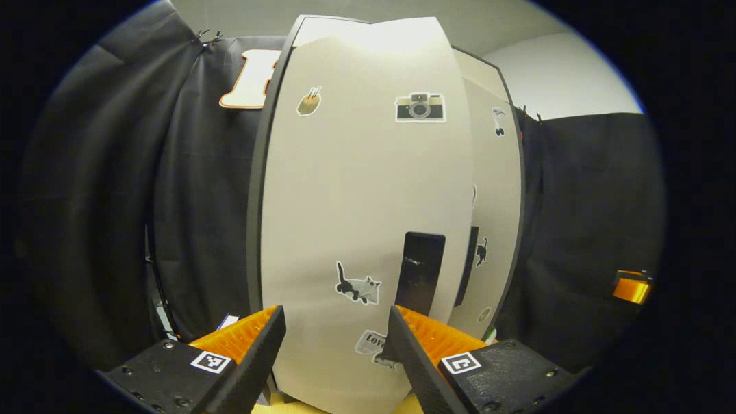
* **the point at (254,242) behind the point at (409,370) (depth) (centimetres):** 17.6
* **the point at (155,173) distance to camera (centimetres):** 39.8
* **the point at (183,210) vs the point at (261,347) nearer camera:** point at (261,347)
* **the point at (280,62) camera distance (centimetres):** 26.6
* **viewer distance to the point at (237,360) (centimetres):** 6.1
